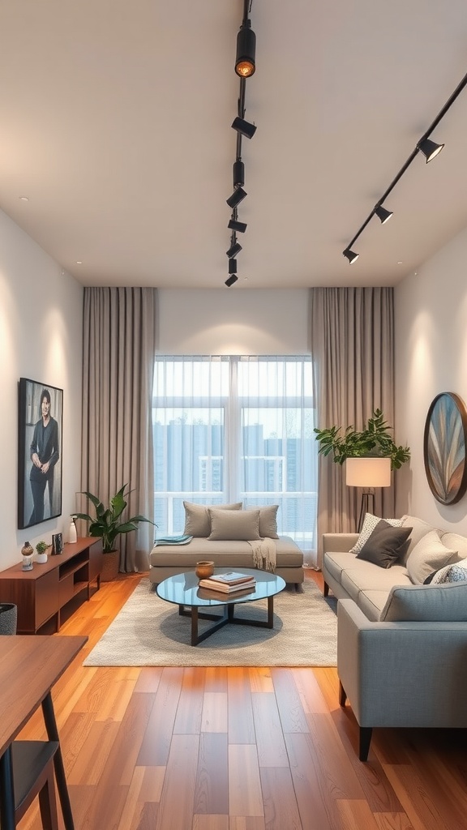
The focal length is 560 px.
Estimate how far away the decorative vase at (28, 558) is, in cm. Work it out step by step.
Opposite edges: (27, 541), (27, 571)
Real size ≈ 21.2 cm
Size in the image = 571 − 541 = 30 px
Distance from the camera = focal length × real size / size in the image = 560 × 21.2 / 30 = 395.7 cm
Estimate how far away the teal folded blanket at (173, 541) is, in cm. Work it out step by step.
Opposite edges: (154, 543), (191, 539)
Real size ≈ 36.6 cm
Size in the image = √((191 − 154)² + (543 − 539)²) = 37 px
Distance from the camera = focal length × real size / size in the image = 560 × 36.6 / 37 = 553.9 cm
